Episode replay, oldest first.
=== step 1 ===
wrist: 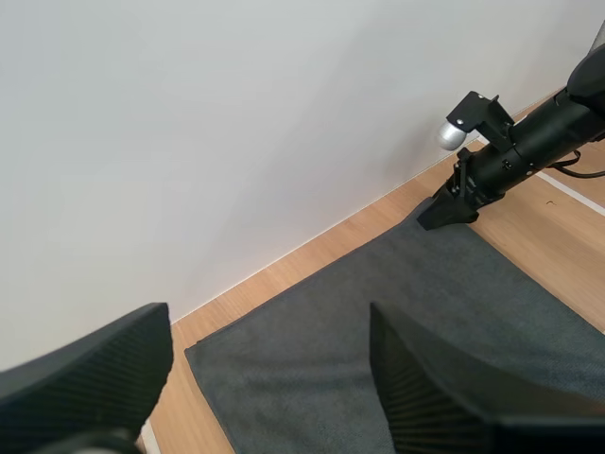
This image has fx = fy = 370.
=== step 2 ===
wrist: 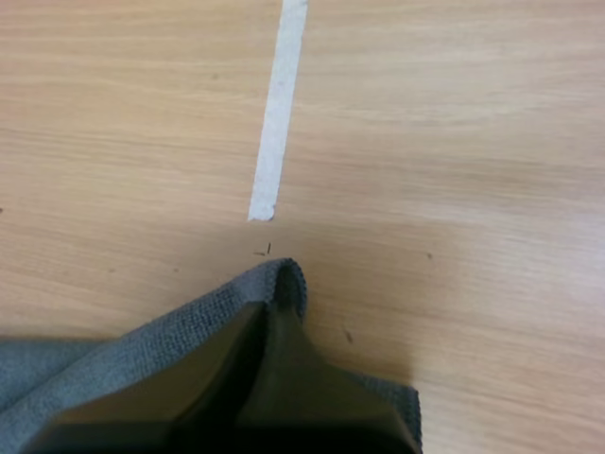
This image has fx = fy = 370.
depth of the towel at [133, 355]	6 in
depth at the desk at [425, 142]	6 in
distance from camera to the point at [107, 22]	7 in
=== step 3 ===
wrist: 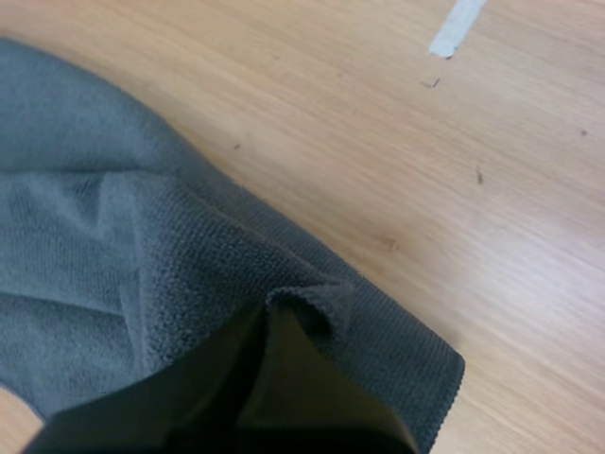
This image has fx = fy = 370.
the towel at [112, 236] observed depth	7 in
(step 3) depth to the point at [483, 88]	7 in
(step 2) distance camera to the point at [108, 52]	7 in
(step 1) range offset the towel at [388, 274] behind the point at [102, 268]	5 in
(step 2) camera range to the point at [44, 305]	7 in
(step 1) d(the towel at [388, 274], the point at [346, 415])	7 in
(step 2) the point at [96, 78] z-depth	7 in
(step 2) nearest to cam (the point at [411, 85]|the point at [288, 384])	The point at [288, 384]
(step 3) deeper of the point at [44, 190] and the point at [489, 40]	The point at [44, 190]
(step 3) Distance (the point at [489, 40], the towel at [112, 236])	8 in
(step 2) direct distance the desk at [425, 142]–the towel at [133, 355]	6 in
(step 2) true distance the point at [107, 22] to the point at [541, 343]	10 in
